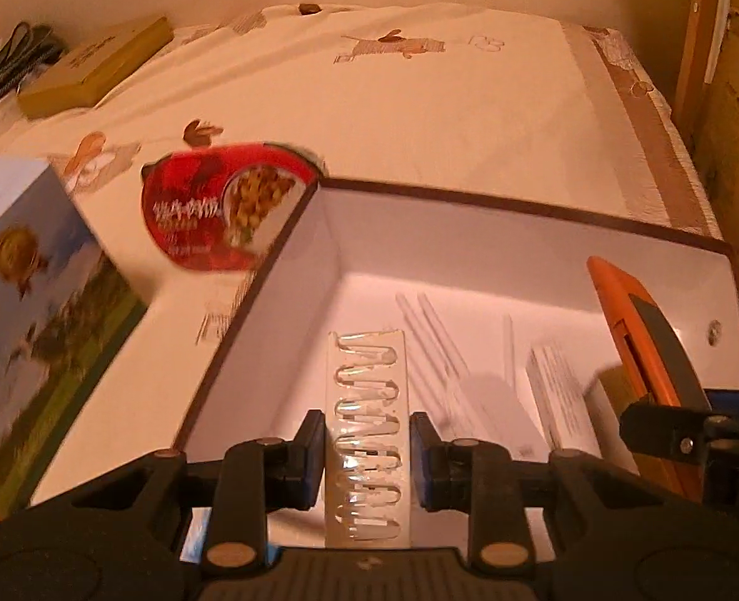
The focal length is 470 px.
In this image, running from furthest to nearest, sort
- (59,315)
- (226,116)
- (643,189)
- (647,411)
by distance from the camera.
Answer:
(226,116), (643,189), (59,315), (647,411)

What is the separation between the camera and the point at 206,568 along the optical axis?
57mm

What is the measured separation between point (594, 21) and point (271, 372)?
0.96 meters

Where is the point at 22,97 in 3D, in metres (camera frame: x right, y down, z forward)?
(-0.877, -0.519, 0.853)

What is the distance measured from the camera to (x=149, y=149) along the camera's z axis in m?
0.67

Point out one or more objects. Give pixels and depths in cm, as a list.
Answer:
- flat yellow box [95, 67]: 82.2 cm
- open brown box [508, 205]: 32.8 cm
- red food pack [221, 211]: 43.3 cm

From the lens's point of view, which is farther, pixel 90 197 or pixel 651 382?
pixel 90 197

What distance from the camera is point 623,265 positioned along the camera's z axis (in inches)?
12.97

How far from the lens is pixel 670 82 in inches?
31.85

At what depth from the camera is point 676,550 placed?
0.05m

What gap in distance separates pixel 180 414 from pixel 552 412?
12.04 inches

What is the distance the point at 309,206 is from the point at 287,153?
69mm

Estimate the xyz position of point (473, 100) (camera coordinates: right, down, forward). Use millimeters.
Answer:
(151, -292, 626)

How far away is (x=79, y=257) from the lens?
1.174ft

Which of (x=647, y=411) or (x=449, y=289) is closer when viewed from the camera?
(x=647, y=411)

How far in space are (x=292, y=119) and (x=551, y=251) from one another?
459 mm

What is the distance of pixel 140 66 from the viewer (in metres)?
0.92

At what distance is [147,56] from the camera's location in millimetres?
938
